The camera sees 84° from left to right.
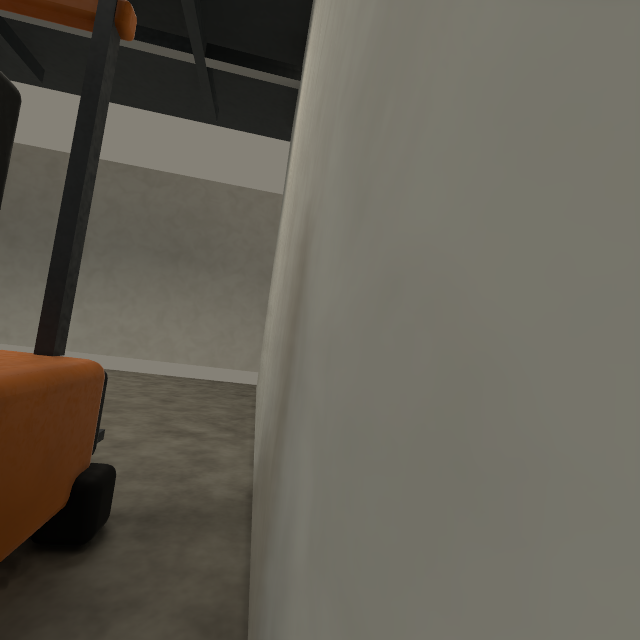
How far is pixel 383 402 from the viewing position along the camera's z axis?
0.28 meters

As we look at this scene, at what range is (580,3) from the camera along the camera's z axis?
137 millimetres

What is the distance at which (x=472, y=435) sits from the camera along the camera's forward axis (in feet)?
0.54

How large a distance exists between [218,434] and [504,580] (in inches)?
146.88

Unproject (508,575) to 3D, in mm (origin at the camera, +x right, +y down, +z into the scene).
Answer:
(70, 95, 133)

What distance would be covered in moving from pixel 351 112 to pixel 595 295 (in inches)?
23.77

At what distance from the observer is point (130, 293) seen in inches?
391.44

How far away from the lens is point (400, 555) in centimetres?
21.9

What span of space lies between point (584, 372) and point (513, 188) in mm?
89

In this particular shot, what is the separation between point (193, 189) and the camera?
10.37 meters

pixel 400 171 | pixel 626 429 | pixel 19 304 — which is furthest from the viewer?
pixel 19 304

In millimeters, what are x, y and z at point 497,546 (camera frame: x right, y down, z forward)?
(70, 89, 141)

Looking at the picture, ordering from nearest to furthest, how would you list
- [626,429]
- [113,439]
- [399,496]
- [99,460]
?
[626,429]
[399,496]
[99,460]
[113,439]

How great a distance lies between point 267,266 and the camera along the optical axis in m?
10.63

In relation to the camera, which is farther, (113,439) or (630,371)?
(113,439)

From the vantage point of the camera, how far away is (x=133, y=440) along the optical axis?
3047mm

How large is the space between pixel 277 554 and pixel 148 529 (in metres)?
1.36

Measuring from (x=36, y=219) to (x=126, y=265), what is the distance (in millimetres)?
2569

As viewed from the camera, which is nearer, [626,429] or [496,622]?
[626,429]

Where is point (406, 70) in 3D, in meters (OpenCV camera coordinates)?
(0.082, -0.237, 0.339)

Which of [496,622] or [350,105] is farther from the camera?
[350,105]

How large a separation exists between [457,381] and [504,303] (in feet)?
0.16

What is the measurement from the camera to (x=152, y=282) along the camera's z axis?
1005.6cm
